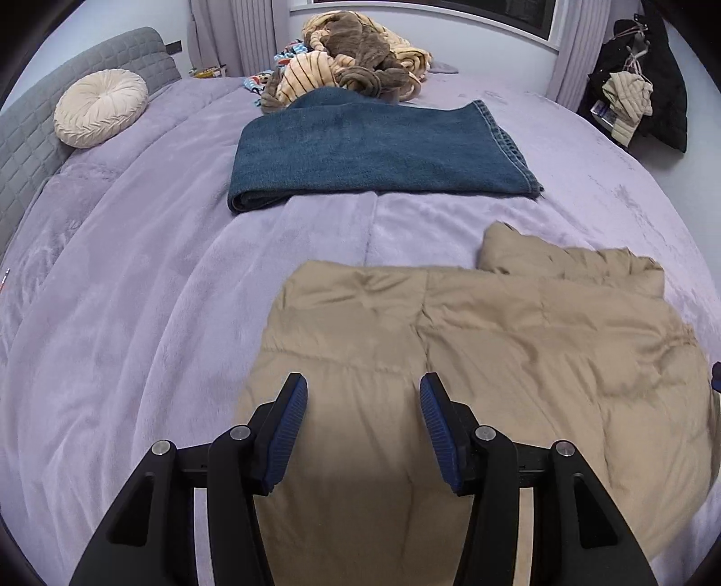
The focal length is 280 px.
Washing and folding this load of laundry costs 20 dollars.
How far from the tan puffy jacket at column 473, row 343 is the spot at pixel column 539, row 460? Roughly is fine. 9 centimetres
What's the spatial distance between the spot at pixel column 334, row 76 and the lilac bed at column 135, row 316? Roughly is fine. 47 centimetres
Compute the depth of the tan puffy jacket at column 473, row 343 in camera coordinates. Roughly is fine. 15 centimetres
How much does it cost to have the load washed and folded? It costs 20 dollars.
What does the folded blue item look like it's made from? It seems to be made of denim.
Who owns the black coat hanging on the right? Can't tell from the photo.
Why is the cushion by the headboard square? It isn't square; it's round.
